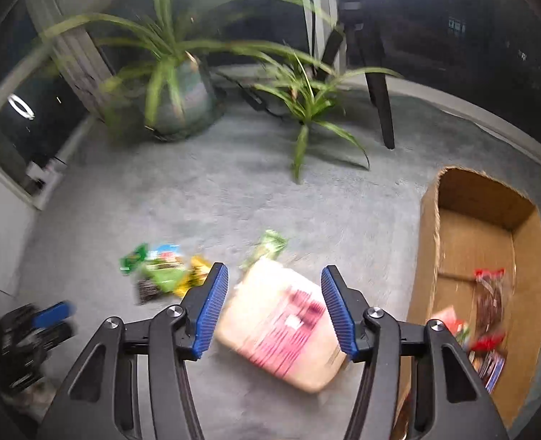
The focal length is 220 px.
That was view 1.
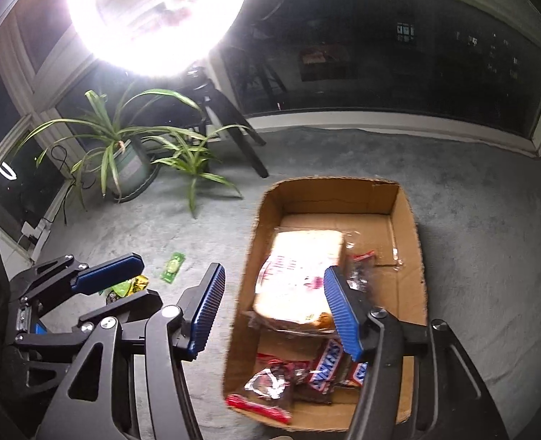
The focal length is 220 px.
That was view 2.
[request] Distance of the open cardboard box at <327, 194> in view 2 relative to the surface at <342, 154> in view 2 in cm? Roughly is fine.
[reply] I get 13 cm.
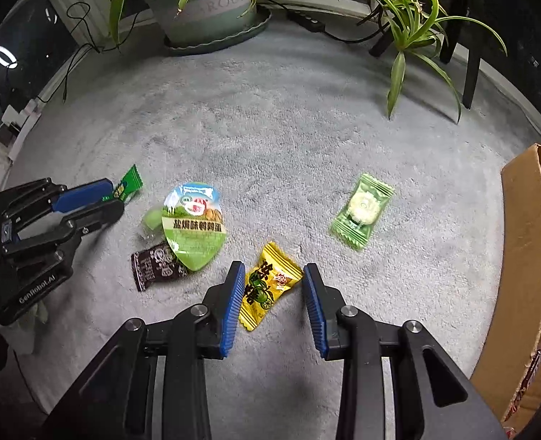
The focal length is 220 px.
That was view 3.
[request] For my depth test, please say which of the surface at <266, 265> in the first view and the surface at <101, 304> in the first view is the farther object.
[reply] I think the surface at <101, 304> in the first view.
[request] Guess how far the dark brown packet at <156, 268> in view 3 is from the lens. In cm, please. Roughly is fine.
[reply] 13 cm, roughly.
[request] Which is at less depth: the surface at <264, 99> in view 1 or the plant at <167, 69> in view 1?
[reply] The plant at <167, 69> in view 1 is closer to the camera.
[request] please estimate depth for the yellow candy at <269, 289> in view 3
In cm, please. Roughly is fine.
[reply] About 12 cm.
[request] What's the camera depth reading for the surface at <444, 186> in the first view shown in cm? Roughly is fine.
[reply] About 17 cm.
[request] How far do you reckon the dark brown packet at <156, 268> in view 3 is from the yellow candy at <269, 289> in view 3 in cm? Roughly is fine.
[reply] 7 cm
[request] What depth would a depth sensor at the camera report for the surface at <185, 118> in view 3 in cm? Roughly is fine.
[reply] Somewhere near 17 cm.
